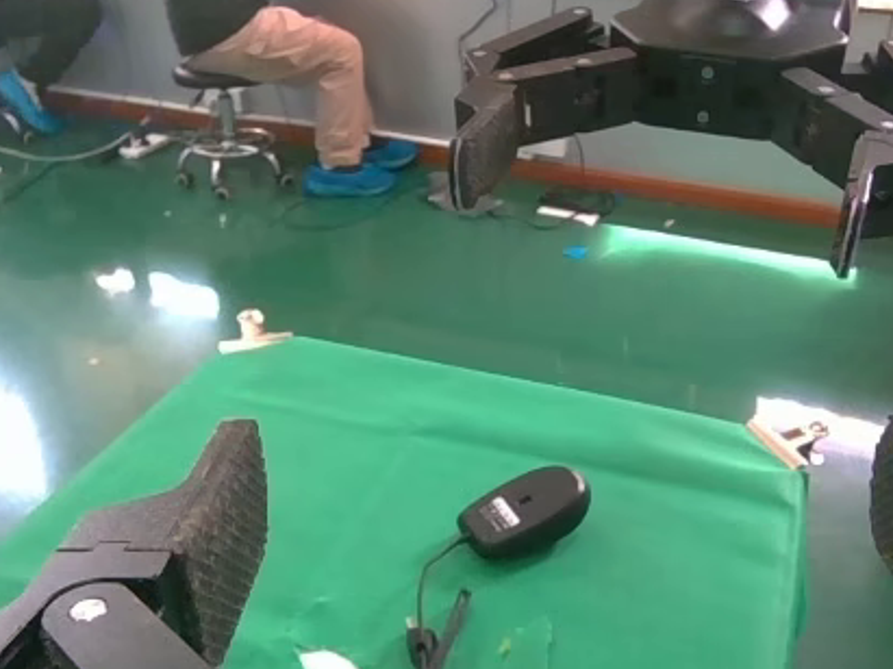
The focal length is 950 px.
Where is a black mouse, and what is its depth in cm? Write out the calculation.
Position in the image: (526, 509)
Endpoints: (509, 480), (543, 548)
Span in pixels = sqrt((543 - 509)^2 + (548 - 480)^2) = 76 px
Real span ≈ 6.2 cm
Depth = focal length * real span / span in pixels = 950 * 6.2 / 76 = 77.5 cm
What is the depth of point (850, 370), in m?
2.42
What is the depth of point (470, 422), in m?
0.89
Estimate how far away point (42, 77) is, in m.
3.88
